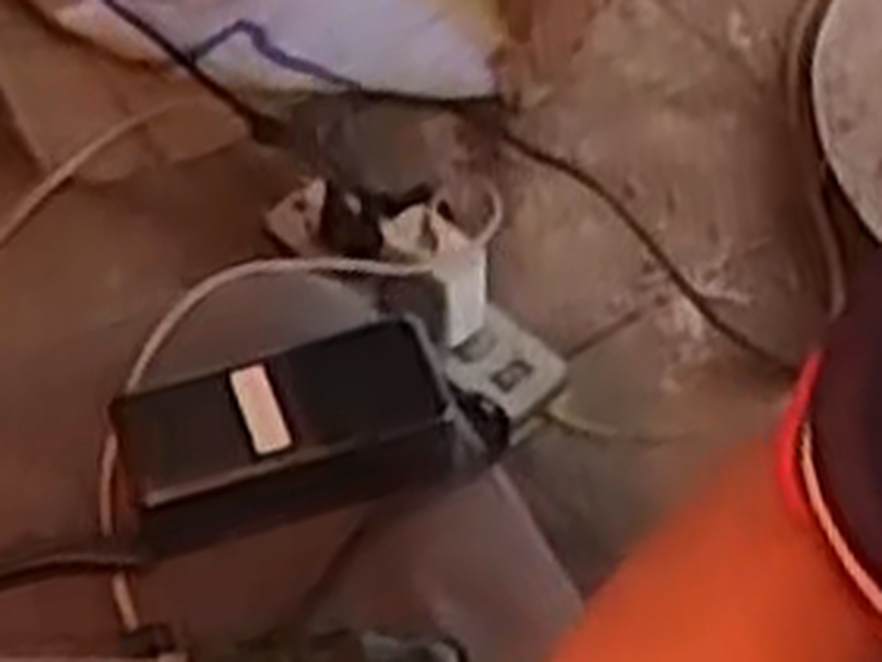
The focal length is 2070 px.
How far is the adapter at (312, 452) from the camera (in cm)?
82.4
